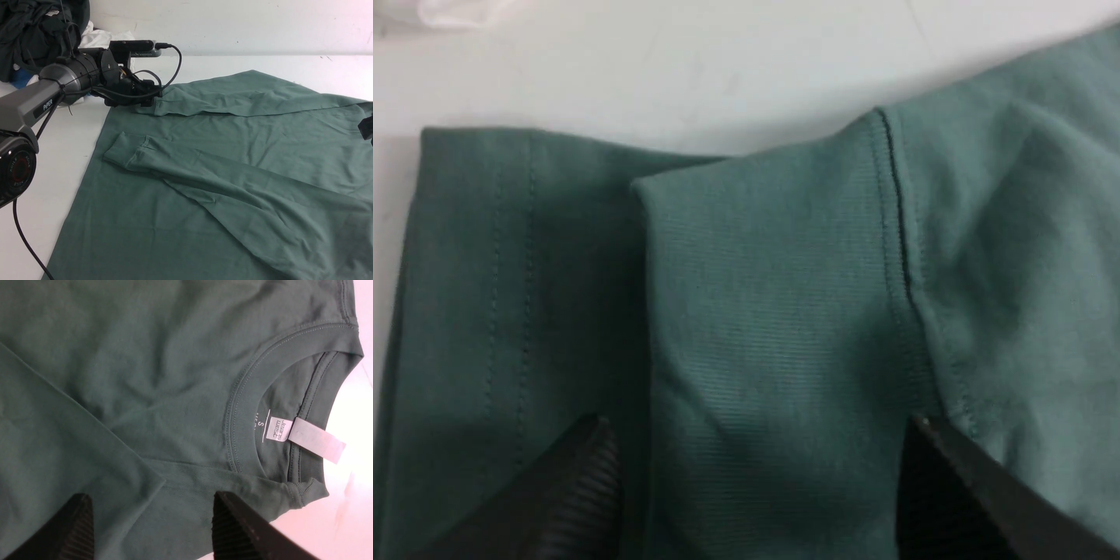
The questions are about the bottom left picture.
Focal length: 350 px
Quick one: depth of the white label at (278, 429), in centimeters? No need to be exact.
~32cm.
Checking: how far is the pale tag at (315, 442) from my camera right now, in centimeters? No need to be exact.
~31cm.
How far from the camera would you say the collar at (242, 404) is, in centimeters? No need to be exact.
~31cm.
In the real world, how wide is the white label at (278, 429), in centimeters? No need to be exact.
~2cm.
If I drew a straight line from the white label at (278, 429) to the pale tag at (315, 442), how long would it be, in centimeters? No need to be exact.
~3cm.
